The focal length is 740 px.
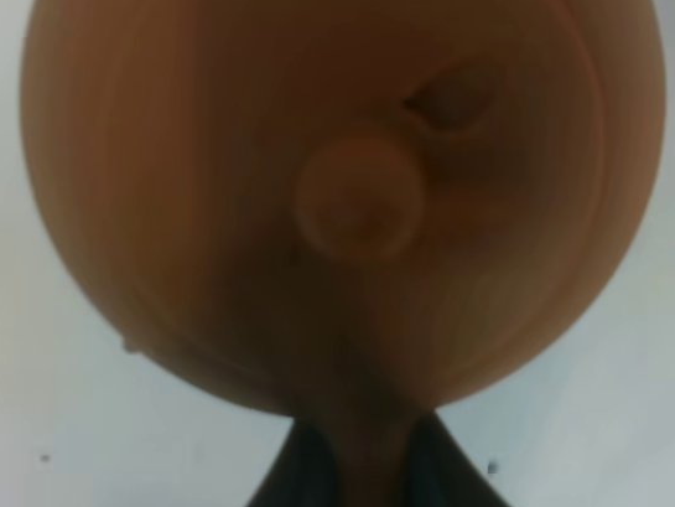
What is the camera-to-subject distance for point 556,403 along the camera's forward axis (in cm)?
29.3

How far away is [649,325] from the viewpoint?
301mm

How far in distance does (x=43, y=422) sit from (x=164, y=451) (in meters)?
0.039

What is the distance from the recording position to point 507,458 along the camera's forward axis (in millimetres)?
289

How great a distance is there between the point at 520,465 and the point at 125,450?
14.9 centimetres

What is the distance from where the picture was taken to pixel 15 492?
0.759ft

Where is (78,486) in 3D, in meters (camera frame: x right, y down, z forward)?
(-0.082, 0.074, 0.237)

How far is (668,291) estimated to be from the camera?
11.95 inches

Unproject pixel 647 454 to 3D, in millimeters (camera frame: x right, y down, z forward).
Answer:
(128, 83, 312)

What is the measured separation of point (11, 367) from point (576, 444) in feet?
0.693

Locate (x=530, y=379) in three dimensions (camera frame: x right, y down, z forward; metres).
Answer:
(0.074, 0.049, 0.289)

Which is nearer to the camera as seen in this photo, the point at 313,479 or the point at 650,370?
the point at 313,479

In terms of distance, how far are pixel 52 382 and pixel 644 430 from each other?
22.9 cm

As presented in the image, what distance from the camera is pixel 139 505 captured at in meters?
0.245

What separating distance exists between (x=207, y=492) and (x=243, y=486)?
13 millimetres

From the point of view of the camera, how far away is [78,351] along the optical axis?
0.235 metres

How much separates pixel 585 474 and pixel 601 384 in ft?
0.120

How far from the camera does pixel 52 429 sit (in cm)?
23.3

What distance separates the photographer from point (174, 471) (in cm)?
24.8

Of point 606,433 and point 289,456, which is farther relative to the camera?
point 606,433

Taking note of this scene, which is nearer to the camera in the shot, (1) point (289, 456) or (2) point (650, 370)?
(1) point (289, 456)
